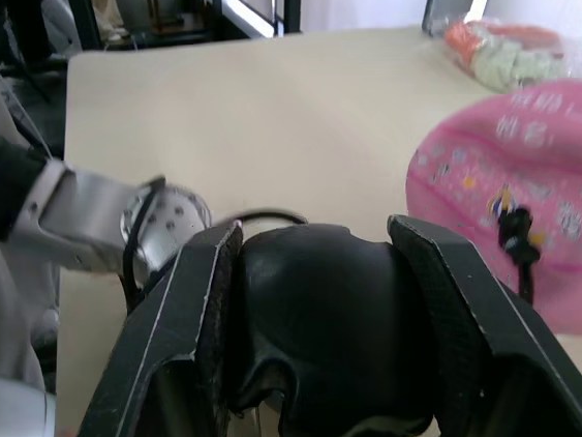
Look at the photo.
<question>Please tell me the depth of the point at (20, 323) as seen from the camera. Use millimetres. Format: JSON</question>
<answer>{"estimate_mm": 699}</answer>
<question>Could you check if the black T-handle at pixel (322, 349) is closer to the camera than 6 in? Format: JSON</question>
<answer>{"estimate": true}</answer>
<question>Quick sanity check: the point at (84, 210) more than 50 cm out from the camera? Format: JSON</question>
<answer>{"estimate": false}</answer>
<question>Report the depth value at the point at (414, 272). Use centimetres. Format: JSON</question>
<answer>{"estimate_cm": 8.2}</answer>
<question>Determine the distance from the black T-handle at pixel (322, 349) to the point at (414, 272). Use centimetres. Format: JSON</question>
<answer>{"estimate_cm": 2.6}</answer>
